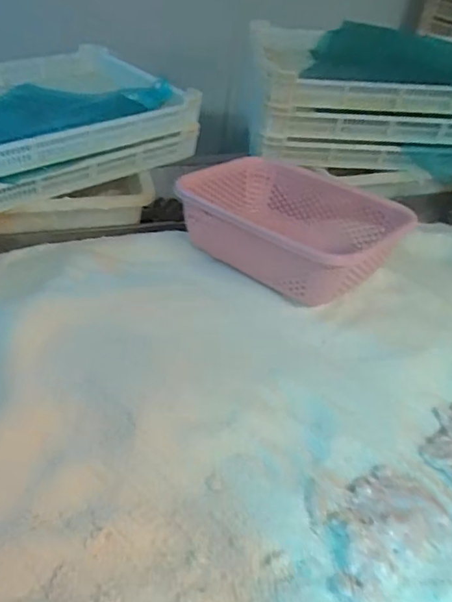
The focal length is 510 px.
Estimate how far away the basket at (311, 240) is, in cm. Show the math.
Endpoints: (174, 183), (384, 260)
True span ≈ 30.8 cm
Apparent span = √((384 - 174)² + (260 - 183)²) = 224 px
Distance from the camera = focal length × true span / apparent span = 510 × 30.8 / 224 = 70.1 cm
